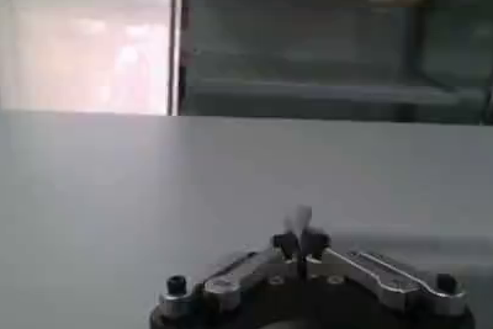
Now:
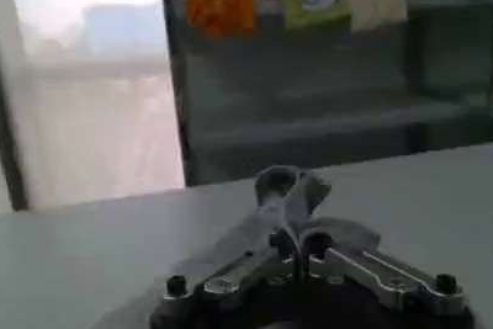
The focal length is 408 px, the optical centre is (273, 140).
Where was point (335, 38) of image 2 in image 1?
[343, 7]
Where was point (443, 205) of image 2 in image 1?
[461, 169]
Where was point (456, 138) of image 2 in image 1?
hidden
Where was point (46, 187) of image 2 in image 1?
[16, 111]
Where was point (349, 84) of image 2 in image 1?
[347, 56]
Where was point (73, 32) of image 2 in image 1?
out of view
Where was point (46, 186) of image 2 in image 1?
[16, 109]
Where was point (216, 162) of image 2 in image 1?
[202, 111]
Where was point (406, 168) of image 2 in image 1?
[419, 133]
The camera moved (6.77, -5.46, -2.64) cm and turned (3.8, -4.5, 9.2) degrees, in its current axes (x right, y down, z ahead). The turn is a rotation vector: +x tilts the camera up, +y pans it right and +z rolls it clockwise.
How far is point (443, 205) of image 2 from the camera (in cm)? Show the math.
Match in image 1: (461, 169)
Lens distortion: small
Without the rotation = (461, 169) rotated by (-3.8, 4.5, -9.2) degrees = (507, 163)
Disparity in x = 507 - 443 = 64 px
Pixels from centre = 507 - 273 = 234 px
Depth = (focal length * move right - pixels from centre * move ahead) / disparity = (408 * 6.77 - 234 * (-2.64)) / 64 = (2762.16 - (-617.76)) / 64 = 3379.92 / 64 = 52.8 cm
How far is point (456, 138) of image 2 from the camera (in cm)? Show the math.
Match in image 1: hidden, so can't triangulate
Depth by eye: about 152.8 cm
